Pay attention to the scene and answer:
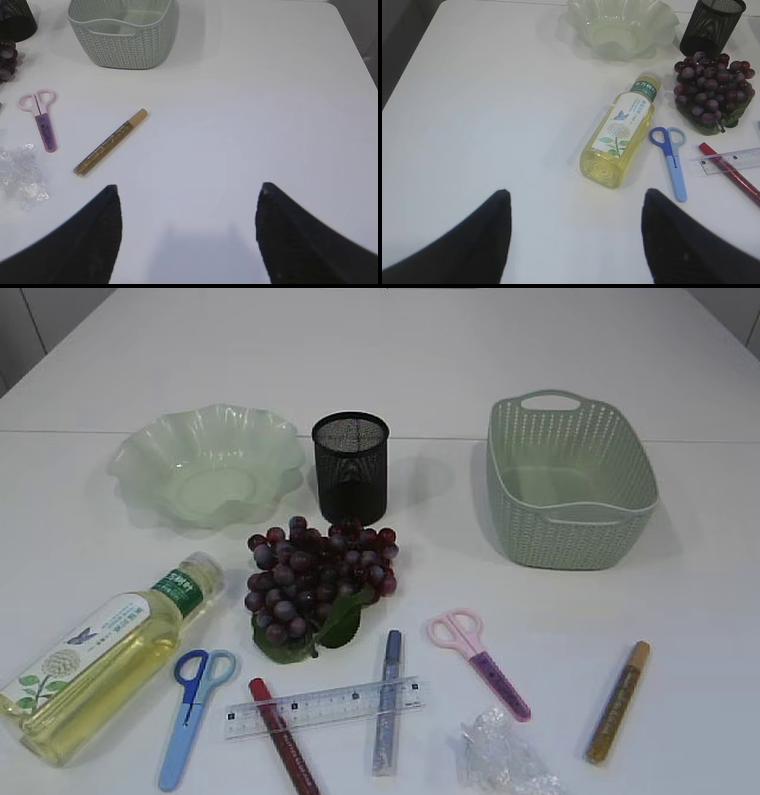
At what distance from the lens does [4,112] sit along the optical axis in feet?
1.419

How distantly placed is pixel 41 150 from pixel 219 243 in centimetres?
26.3

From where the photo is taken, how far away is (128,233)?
0.327 metres

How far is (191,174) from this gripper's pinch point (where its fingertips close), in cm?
25.4

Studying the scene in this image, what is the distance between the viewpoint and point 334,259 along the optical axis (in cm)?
6.8

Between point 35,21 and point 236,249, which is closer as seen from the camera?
point 236,249

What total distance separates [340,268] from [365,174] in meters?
0.367

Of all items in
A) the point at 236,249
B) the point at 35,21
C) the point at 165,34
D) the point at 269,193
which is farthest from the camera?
the point at 35,21

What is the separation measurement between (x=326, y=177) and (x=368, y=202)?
0.053m

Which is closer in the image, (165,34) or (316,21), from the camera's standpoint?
(165,34)

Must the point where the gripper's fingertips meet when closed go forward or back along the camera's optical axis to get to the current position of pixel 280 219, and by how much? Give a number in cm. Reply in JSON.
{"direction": "back", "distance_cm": 2.8}

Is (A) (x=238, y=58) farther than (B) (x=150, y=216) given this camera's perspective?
Yes

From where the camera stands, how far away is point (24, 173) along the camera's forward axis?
1.219 feet

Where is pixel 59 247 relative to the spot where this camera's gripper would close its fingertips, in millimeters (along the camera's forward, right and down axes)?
(-46, -32, 4)

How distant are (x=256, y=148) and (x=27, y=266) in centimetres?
35.6

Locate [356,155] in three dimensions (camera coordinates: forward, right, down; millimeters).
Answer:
(393, 223, 33)

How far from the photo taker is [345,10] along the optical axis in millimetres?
679

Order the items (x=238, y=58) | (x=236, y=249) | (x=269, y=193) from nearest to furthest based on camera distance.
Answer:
(x=269, y=193)
(x=236, y=249)
(x=238, y=58)

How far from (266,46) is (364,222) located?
13.11 inches

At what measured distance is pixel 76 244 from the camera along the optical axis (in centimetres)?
7.7

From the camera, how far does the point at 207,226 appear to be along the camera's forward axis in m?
0.333

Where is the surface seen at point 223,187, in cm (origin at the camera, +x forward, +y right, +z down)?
(36.3, 4.2, 7.1)

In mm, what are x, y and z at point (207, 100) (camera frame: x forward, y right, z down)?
(453, 26, -46)

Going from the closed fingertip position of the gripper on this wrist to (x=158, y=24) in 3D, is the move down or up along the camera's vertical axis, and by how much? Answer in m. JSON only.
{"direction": "up", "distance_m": 0.179}

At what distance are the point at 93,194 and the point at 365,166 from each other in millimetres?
351

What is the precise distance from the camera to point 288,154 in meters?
0.394

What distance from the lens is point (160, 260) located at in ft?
1.019
